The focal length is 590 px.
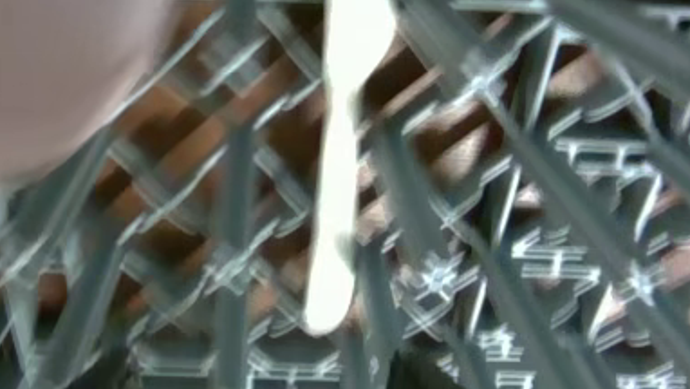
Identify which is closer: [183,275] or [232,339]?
[232,339]

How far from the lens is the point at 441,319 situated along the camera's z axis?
276 millimetres

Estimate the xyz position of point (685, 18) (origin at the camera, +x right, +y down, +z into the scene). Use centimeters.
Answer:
(11.2, -5.9, 20.8)

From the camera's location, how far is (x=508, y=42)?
0.676 feet

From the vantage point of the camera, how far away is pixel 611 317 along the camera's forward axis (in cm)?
28.7

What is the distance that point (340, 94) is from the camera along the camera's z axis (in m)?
0.21

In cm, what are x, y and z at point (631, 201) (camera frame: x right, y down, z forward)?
(11.3, 0.2, 25.1)

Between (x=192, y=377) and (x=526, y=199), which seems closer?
(x=526, y=199)

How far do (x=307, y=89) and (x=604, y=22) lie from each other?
0.09 meters

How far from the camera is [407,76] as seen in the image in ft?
0.71

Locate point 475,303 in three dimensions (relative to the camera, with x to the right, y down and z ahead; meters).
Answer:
(0.056, 0.047, 0.267)

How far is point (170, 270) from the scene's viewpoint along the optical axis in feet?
0.83

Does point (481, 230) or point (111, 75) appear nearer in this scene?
point (111, 75)

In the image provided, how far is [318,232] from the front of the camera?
23.7 centimetres

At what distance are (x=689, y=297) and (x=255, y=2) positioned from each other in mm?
234

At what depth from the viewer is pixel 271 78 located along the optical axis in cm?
20.8

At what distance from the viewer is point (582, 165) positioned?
23.7 centimetres

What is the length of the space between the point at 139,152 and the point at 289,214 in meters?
0.06

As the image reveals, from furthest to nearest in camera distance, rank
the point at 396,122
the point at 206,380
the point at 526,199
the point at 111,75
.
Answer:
the point at 206,380, the point at 526,199, the point at 396,122, the point at 111,75

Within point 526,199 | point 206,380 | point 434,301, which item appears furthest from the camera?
point 206,380

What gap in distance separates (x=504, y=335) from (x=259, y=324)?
11.2 cm

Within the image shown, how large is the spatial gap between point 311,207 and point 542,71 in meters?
0.10
